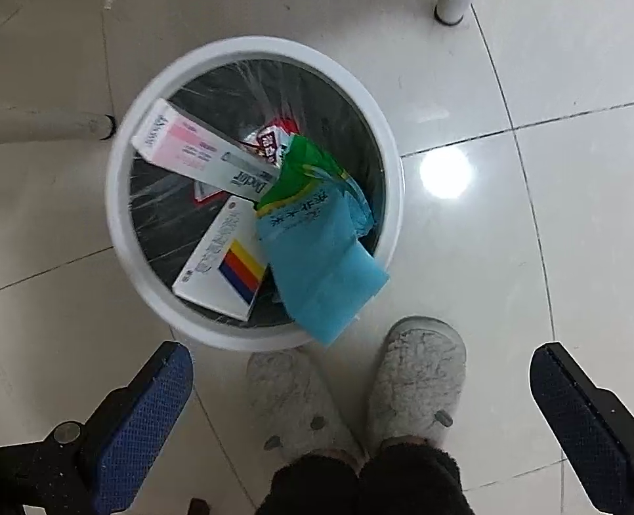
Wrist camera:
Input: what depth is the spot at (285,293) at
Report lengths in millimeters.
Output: About 321 mm
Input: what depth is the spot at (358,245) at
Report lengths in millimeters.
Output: About 278 mm
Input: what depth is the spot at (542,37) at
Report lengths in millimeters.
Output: About 451 mm
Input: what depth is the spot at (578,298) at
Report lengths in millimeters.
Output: About 518 mm
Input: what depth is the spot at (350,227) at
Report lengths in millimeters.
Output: About 292 mm
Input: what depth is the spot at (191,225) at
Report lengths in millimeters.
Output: About 410 mm
